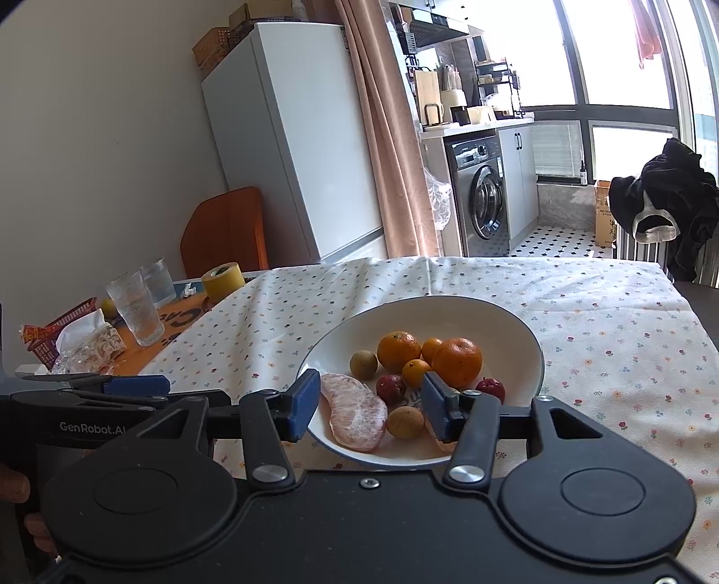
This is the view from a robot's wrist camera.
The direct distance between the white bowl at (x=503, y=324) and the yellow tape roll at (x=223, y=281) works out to 50 cm.
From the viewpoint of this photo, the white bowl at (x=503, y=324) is 29 cm away.
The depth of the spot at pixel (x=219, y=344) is 44 cm.
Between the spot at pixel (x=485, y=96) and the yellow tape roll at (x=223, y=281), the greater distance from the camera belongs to the spot at pixel (x=485, y=96).
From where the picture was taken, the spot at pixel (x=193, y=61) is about 107 cm away.
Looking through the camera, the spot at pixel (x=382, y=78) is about 109 cm away.
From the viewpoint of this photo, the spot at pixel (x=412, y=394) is 28 cm away.
